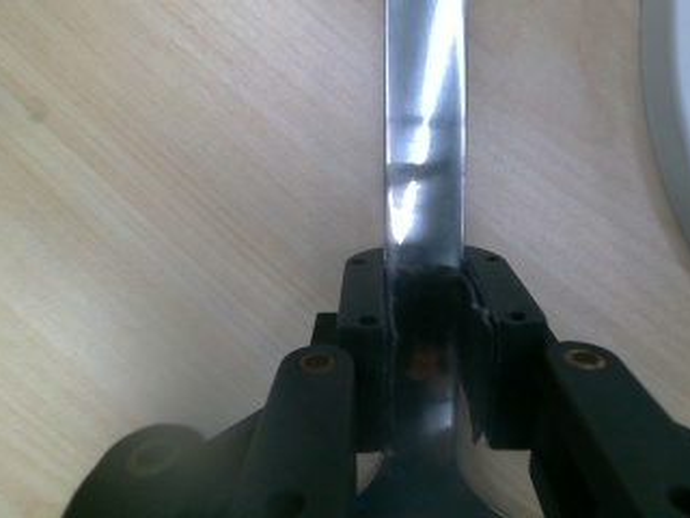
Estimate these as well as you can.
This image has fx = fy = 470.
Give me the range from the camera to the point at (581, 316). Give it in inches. 4.2 inches
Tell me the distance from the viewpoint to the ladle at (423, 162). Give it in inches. 3.4 inches
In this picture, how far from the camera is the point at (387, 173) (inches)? 3.5 inches
